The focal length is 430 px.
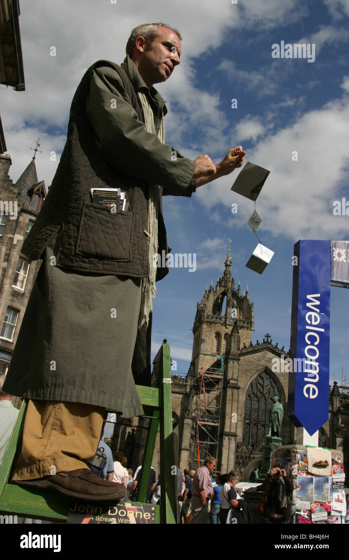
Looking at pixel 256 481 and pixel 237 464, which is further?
pixel 237 464

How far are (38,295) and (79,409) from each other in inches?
19.7

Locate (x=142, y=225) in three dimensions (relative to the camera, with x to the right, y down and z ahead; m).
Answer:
(-0.13, -0.23, 1.79)

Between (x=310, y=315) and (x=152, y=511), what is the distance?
402 inches

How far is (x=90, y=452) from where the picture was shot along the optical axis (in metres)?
1.49

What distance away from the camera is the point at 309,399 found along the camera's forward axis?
10.4m

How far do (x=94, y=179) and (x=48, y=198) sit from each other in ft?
0.77

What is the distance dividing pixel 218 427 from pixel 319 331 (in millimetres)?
31279

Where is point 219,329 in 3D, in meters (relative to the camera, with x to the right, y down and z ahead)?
(5.92, 6.55, 56.72)

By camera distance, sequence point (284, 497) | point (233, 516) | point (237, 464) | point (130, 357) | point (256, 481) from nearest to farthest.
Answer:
point (130, 357), point (233, 516), point (284, 497), point (256, 481), point (237, 464)

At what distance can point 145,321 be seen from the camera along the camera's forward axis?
1.99 m

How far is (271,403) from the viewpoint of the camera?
42031mm

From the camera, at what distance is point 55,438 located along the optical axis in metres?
1.44

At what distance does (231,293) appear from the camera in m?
60.4

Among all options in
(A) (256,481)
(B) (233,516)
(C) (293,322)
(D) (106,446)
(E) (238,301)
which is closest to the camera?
(D) (106,446)

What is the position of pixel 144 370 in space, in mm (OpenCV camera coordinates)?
(-147, 443, 2111)

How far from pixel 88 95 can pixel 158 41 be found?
22.4 inches

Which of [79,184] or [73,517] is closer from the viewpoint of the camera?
[73,517]

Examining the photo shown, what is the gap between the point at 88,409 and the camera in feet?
4.97

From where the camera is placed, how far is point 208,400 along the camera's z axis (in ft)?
144

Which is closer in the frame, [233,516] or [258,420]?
[233,516]

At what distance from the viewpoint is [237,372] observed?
4044 centimetres
